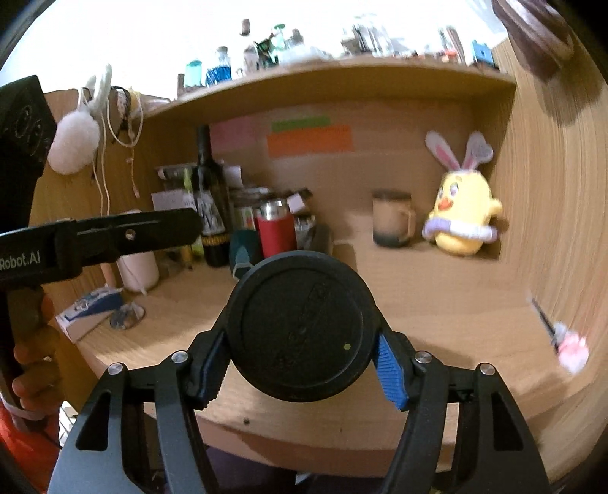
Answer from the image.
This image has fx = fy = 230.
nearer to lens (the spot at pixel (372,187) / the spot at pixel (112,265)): The spot at pixel (112,265)
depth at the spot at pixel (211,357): 3.0 inches
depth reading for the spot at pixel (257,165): 22.8 inches
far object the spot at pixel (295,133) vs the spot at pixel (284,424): The spot at pixel (295,133)
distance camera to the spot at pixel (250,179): 23.4 inches
